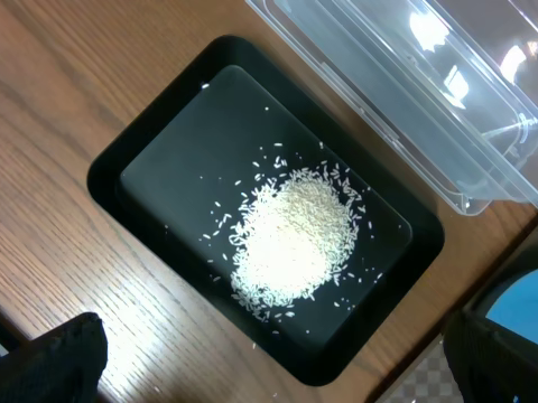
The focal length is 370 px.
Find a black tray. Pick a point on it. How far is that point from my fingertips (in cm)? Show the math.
Where the fingertips would meet: pixel (269, 331), depth ~ 9.5 cm
Black tray: pixel (231, 110), depth ~ 34.8 cm
Ahead = object depth - fingertip depth = 34.8 - 9.5 = 25.3 cm
Right of the fingertips ~ -3.9 cm
Down from the fingertips ~ -12.2 cm
Straight-line distance = sqrt(ahead**2 + right**2 + down**2) = sqrt(25.3**2 + (-3.9)**2 + (-12.2)**2) = 28.4 cm
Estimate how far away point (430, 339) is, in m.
0.36
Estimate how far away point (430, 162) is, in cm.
36.2
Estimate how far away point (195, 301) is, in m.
0.34
